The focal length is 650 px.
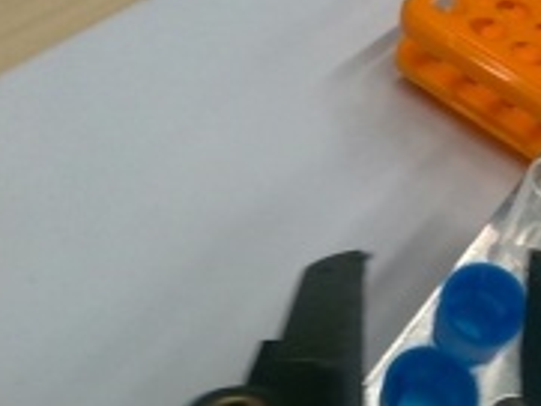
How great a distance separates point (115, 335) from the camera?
0.25 m

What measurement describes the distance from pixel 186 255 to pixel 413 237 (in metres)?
0.10

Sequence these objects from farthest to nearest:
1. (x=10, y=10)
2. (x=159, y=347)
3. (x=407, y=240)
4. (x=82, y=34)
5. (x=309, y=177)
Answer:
(x=10, y=10), (x=82, y=34), (x=309, y=177), (x=407, y=240), (x=159, y=347)

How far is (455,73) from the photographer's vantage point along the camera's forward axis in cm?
29.9

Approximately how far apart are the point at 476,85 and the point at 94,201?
0.17 m

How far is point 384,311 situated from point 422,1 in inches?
5.74

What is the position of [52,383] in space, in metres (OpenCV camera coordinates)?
(-0.075, 0.064, 0.238)

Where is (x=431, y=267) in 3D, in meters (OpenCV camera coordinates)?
(0.068, 0.027, 0.268)

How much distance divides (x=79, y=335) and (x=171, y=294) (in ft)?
0.12

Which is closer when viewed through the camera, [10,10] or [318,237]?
[318,237]

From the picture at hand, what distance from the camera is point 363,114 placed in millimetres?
323

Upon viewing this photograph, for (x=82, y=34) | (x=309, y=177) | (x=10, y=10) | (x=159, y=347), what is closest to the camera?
(x=159, y=347)

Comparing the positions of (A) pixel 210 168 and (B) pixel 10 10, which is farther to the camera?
(B) pixel 10 10

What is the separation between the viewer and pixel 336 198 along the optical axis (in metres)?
0.29

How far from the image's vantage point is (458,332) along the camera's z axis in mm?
90

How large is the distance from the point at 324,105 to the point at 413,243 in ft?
0.29

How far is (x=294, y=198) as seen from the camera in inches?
11.42

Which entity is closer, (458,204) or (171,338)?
(171,338)

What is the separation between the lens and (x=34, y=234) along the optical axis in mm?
278

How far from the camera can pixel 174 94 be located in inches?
12.96

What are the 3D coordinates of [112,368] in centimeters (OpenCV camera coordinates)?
(-5.6, 6.0, 24.1)

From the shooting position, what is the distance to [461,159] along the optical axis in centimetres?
30.5

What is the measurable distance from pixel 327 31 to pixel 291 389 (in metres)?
0.31
